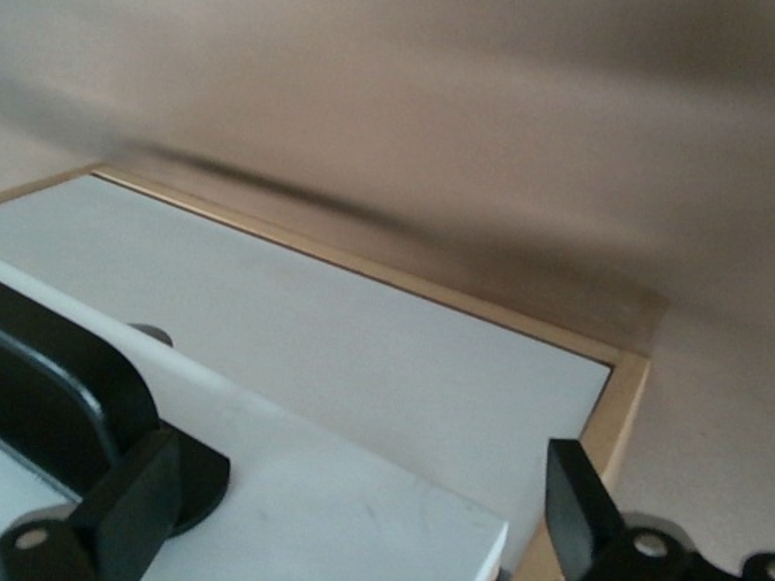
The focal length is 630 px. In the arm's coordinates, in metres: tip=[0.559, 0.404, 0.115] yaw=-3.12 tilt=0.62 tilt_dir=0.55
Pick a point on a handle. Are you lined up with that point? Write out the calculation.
Handle: at (2, 349)
Spot straight below the gripper: (368, 449)
Gap right in the image: about -0.077 m
Gap up in the image: about 0.032 m
Image right, in the arm's axes = (cos(yaw), sin(yaw)) = (cos(-3.12), sin(-3.12)) = (-1.000, -0.022)
Image up, in the arm's axes = (-sin(yaw), cos(yaw)) = (0.022, -1.000)
Move = gap right * image right + gap up * image up = -0.077 * (-1.000, -0.022) + 0.032 * (0.022, -1.000) = (0.078, -0.030) m
New position = tip + move = (0.559, 0.404) + (0.078, -0.030) = (0.637, 0.374) m
Length of the move = sqrt(0.078^2 + (-0.030)^2) = 0.084 m
Lined up (within 0.02 m)? 0.084 >= 0.02, so no
